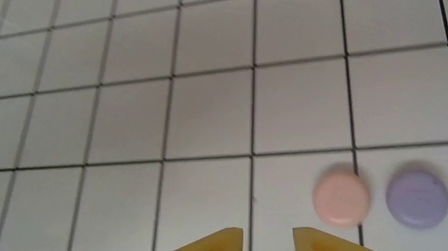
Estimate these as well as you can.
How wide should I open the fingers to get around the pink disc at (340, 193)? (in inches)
1.8 in
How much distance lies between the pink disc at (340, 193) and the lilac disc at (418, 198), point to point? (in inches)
2.5 in
